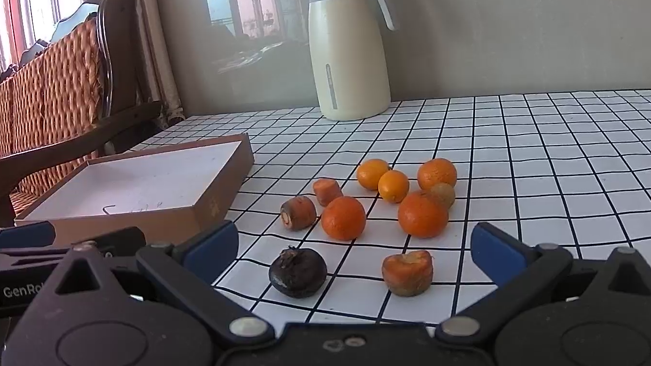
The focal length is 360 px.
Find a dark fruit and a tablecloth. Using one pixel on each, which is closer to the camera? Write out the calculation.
Dark fruit: pixel (297, 273), depth: about 24.1 cm
Tablecloth: pixel (582, 179), depth: about 31.8 cm
Comparison: 24.1 < 31.8
Answer: dark fruit
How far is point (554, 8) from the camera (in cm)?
56.5
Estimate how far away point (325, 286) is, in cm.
25.4
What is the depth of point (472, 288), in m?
0.225
